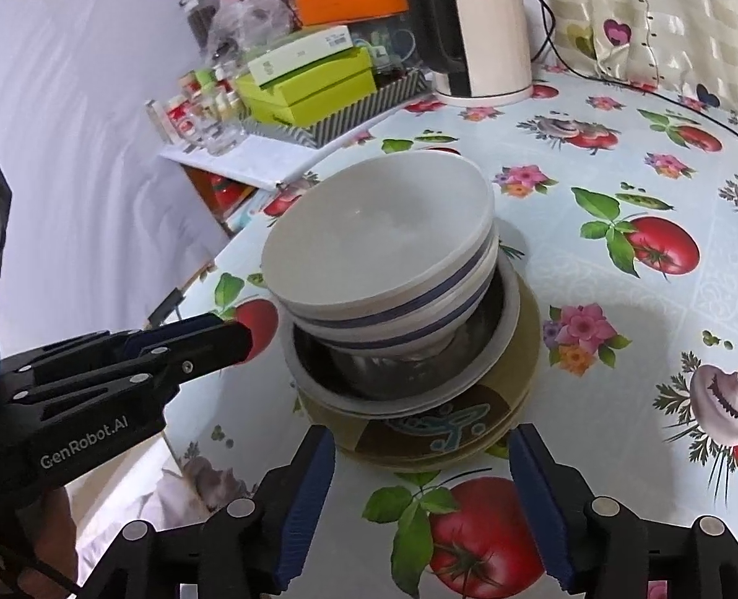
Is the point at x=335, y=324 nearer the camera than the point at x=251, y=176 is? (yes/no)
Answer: yes
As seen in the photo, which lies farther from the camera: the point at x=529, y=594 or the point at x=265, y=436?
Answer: the point at x=265, y=436
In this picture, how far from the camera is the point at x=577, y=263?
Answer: 9.8 in
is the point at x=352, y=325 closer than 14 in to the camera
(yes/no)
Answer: yes
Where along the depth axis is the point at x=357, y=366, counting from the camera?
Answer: 8.1 in
